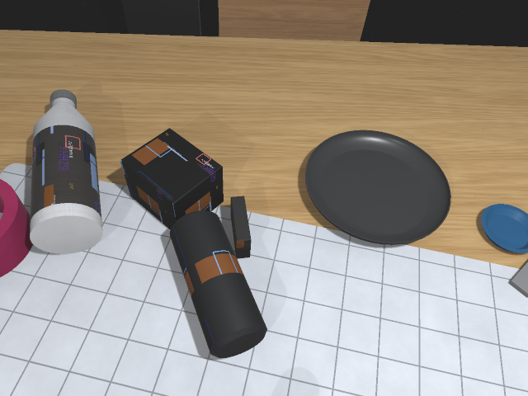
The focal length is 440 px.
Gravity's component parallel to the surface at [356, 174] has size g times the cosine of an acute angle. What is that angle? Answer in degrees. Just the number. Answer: 90
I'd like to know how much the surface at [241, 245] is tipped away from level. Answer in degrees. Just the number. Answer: 90
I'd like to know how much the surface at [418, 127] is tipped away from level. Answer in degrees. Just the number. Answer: 0
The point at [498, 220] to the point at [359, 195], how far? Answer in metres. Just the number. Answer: 0.16
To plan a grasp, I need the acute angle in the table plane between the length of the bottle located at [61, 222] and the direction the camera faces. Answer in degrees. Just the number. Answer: 21
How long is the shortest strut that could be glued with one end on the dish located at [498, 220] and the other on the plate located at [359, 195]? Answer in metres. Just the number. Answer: 0.04
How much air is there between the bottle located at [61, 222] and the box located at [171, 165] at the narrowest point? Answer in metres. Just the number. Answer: 0.03
